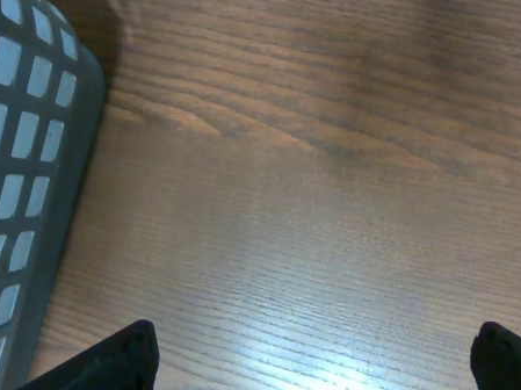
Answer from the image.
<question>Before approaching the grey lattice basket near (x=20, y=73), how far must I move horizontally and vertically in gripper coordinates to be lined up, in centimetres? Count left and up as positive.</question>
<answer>15.5, 5.0</answer>
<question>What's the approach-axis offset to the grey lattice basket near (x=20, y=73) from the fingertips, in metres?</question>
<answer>0.139</answer>
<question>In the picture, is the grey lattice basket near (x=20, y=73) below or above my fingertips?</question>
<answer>above</answer>
